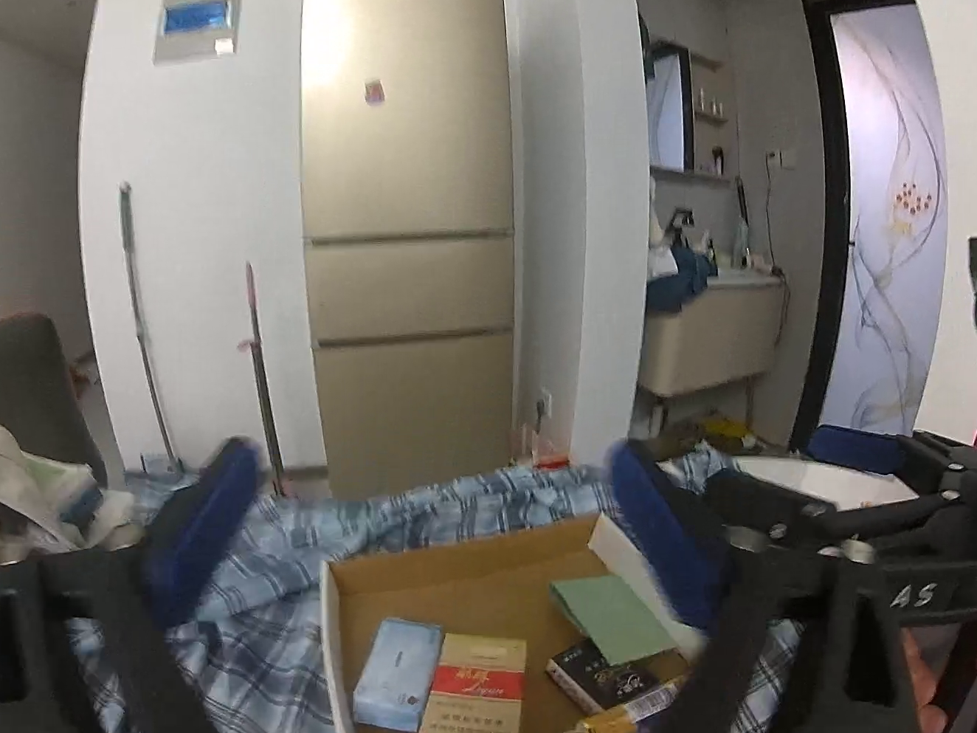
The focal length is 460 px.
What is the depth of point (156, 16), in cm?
117.9
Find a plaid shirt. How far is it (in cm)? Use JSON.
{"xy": [249, 650], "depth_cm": 23.2}
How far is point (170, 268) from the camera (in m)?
1.411
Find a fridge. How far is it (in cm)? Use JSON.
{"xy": [404, 54], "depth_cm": 97.0}
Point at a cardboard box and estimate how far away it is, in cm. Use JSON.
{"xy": [482, 587], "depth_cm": 32.2}
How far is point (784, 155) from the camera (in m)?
1.536
